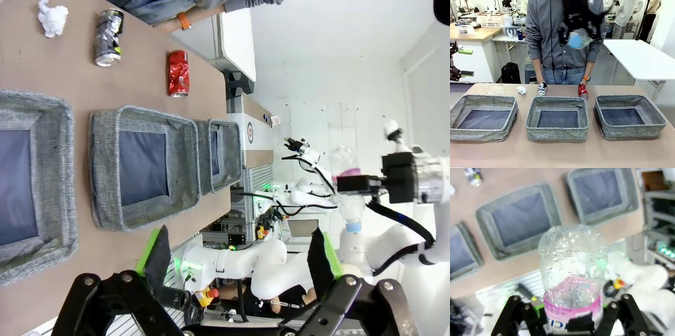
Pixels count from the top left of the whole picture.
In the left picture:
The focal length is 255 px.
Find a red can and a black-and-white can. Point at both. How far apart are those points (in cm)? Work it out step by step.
Red can: pixel (177, 72), depth ≈ 64.5 cm
Black-and-white can: pixel (107, 39), depth ≈ 39.5 cm
Offset in the image plane ≈ 9.0 cm
Depth offset = 64.5 - 39.5 = 25.0 cm
Straight-line distance = √(offset in the image plane² + depth offset²) = √(9.0² + 25.0²) = 26.6 cm
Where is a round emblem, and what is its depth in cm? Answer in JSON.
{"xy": [251, 133], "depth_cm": 211.1}
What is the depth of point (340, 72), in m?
3.195
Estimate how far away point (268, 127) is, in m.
2.724
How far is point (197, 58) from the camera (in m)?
0.821
